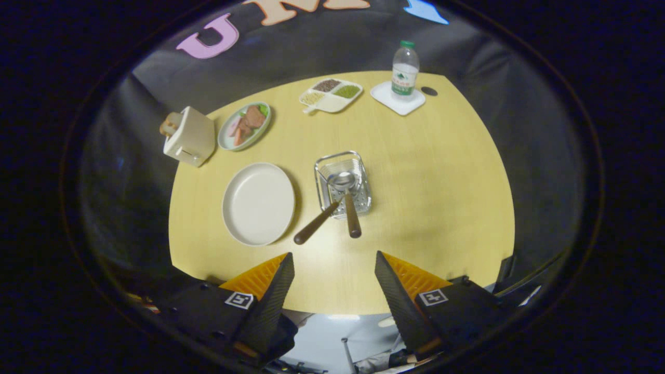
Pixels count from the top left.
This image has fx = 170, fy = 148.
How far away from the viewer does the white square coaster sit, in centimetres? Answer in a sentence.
The white square coaster has a depth from the camera of 39.6 cm.
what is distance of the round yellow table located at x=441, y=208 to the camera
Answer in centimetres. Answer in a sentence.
Relative to the camera, the round yellow table located at x=441, y=208 sits at a depth of 30.5 cm.
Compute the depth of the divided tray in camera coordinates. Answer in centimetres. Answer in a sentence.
From the lens, the divided tray is about 44.5 cm away.
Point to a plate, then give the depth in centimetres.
x=258, y=203, 38.7 cm
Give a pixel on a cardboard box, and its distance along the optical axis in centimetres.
I can't find the cardboard box in this picture.
